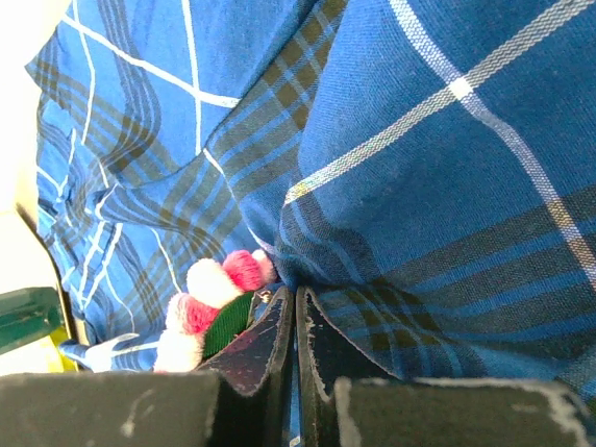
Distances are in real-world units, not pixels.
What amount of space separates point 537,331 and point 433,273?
0.090 ft

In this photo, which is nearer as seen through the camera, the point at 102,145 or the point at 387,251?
the point at 387,251

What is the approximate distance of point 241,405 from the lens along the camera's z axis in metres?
0.039

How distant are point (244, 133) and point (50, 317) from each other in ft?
1.815

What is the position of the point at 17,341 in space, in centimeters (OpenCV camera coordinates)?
(-37.2, 15.6, 53.8)

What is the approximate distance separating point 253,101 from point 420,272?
0.082m

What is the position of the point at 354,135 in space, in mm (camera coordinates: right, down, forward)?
(13, -20, 92)

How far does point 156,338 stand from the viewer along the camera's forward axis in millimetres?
282

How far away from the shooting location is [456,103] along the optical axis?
8.2 centimetres

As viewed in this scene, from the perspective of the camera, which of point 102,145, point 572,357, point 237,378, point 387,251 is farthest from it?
point 102,145

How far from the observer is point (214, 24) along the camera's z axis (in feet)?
0.449

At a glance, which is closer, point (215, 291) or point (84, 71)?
point (215, 291)

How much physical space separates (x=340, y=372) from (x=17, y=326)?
1.984 ft

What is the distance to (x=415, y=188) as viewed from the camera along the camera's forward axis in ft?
0.323

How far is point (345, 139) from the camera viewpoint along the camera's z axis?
0.308 feet

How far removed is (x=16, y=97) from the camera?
1.491 ft

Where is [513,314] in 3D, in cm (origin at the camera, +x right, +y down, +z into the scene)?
(5.2, 2.2, 9.7)

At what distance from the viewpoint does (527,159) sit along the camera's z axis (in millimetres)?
85

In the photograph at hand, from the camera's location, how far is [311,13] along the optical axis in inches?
4.84

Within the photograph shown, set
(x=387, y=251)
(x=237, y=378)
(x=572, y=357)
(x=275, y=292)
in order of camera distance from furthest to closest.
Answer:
1. (x=275, y=292)
2. (x=387, y=251)
3. (x=572, y=357)
4. (x=237, y=378)

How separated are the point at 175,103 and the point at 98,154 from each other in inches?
3.77

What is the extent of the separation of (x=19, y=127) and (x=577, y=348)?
0.580 metres
